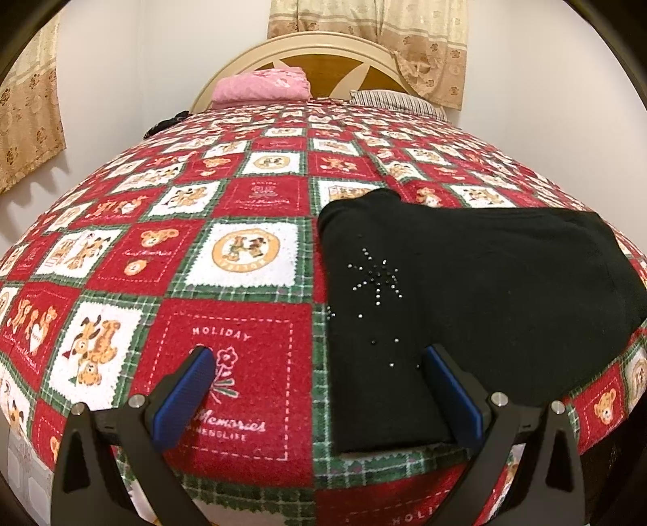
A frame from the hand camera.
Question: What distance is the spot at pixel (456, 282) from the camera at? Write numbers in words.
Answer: thirteen centimetres

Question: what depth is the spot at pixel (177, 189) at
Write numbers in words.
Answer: twenty-seven centimetres

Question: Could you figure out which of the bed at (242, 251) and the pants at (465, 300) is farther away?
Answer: the bed

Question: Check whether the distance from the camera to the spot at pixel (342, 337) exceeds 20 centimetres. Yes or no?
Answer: no

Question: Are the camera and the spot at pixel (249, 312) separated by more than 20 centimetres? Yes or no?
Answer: no

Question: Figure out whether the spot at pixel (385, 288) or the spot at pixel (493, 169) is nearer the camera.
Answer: the spot at pixel (385, 288)

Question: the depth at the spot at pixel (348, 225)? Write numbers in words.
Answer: sixteen centimetres

